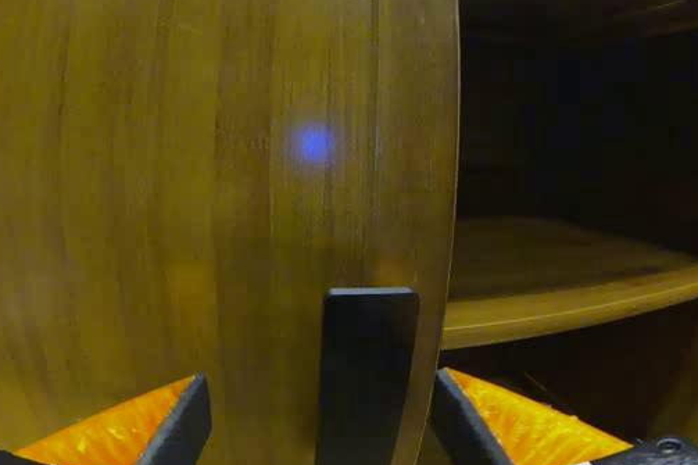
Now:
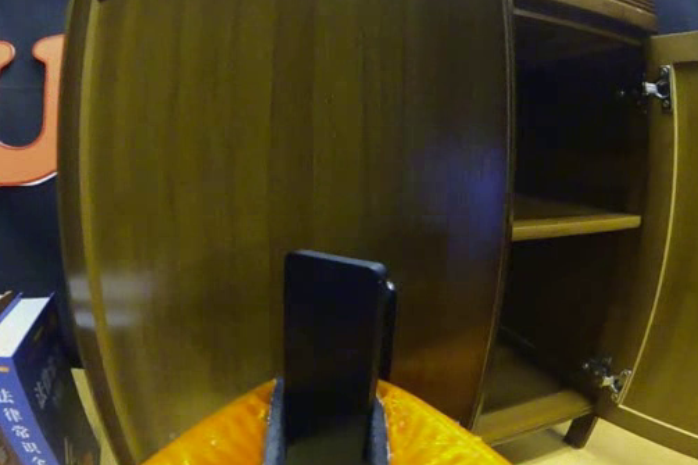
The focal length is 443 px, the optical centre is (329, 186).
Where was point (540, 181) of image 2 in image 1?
[600, 206]
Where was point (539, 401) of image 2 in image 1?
out of view
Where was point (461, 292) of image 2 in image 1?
moved
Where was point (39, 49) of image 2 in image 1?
out of view
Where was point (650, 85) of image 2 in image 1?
out of view
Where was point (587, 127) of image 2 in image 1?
[670, 136]
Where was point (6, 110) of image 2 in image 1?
out of view
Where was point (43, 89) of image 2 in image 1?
out of view
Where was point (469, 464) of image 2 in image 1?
on the gripper
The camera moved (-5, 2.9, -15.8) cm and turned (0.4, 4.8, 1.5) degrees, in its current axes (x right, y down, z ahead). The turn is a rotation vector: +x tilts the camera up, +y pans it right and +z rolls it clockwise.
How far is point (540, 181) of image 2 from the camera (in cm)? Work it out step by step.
Match in image 1: (600, 206)
Lens distortion: too large to triangulate
Estimated depth ≈ 59.7 cm
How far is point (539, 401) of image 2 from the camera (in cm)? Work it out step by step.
Match in image 1: out of view, so can't triangulate
Estimated depth ≈ 47.5 cm
